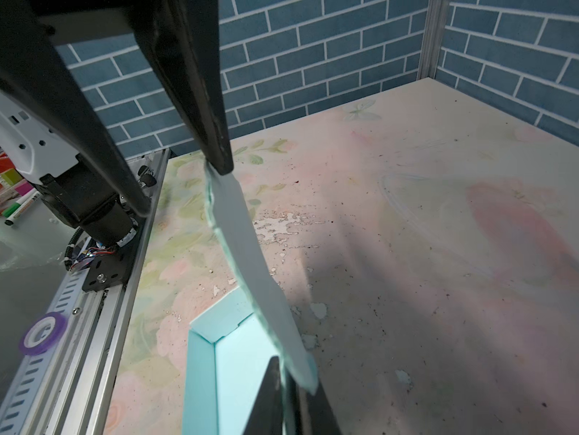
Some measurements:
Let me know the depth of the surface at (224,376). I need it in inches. Its depth is about 9.9in.
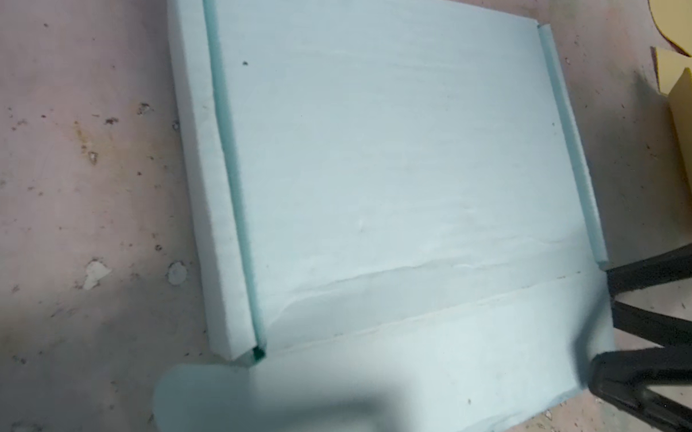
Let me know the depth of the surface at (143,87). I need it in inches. Its depth is about 5.1in.
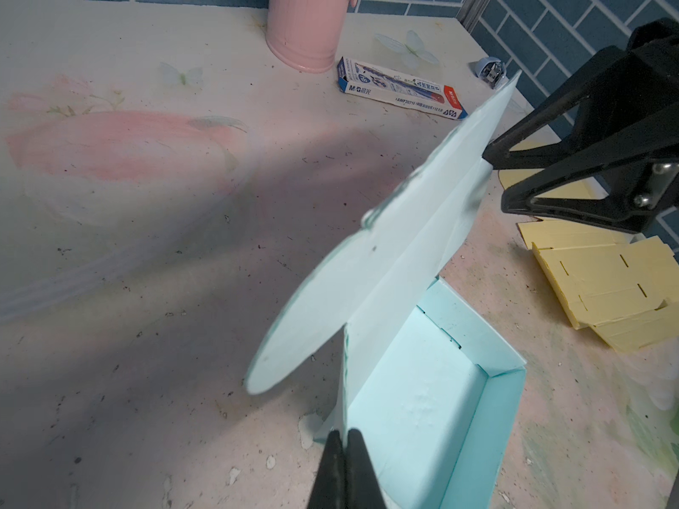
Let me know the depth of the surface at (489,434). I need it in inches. Its depth is about 8.6in.
